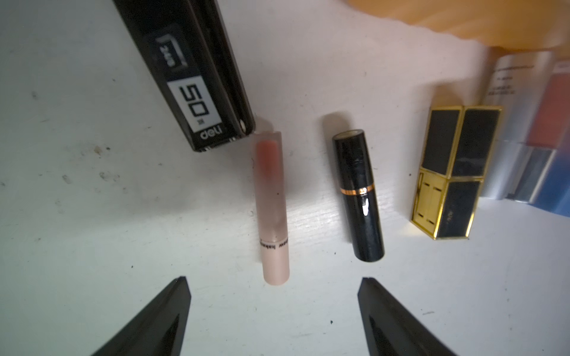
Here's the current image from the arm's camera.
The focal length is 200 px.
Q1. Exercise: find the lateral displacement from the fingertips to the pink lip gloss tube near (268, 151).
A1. Left by 7 mm

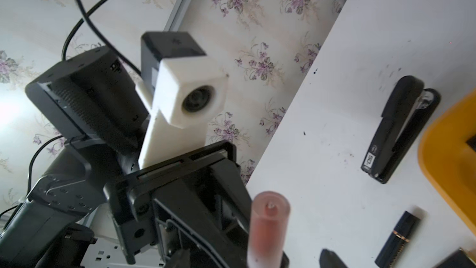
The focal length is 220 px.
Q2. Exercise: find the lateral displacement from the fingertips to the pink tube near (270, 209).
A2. Right by 9 mm

